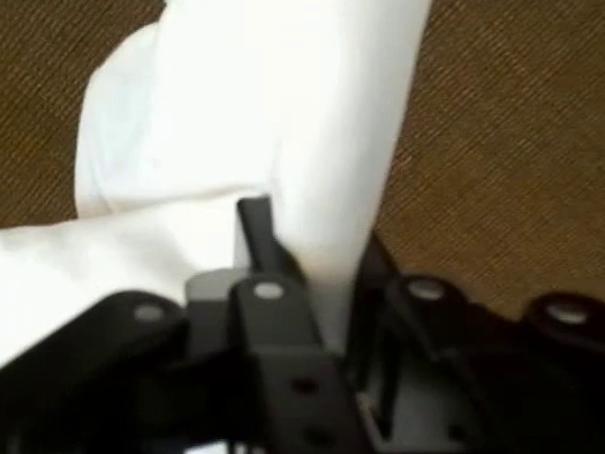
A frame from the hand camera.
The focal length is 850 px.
> What's the distance to the spot at [63, 340] from the camera position?
~0.111 m
> What's the distance to the spot at [499, 76] from the camera position?
~0.490 m
> What's the distance to the spot at [107, 300] from the camera position?
~0.122 m
> What's the distance to the spot at [277, 86] from the camera position?
~0.157 m
> What's the distance to the spot at [141, 379] from the camera position?
~0.113 m
> What's the distance to the spot at [524, 400] from the camera position?
~0.103 m
